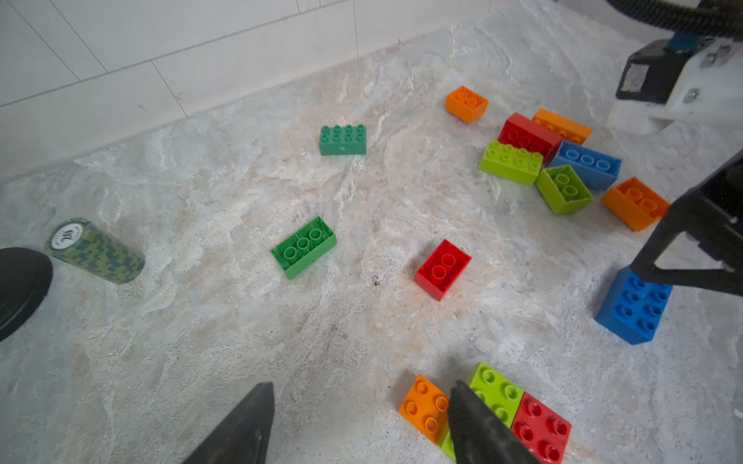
Input: If you read the image row by row starting at the bottom edge, which of the small orange brick seen at x=424, y=406 or the green brick likewise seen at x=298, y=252 comes up first?
1: the green brick likewise
2: the small orange brick
Output: 2: the small orange brick
Input: If the lime-green brick seen at x=566, y=194 got shoved toward the green brick likewise, would it move to the right from the camera's view?
1: yes
2: no
Output: 2: no
Input: If the small orange brick seen at x=424, y=406 had been mistakenly moved to exactly where the green brick likewise is, which way would it need to go back in the image, left or right?
1: right
2: left
Output: 1: right
Input: If fog creeps into the image from the bottom edge, which of the green brick likewise or the small orange brick seen at x=424, y=406 is swallowed first?
1: the small orange brick
2: the green brick likewise
Output: 1: the small orange brick
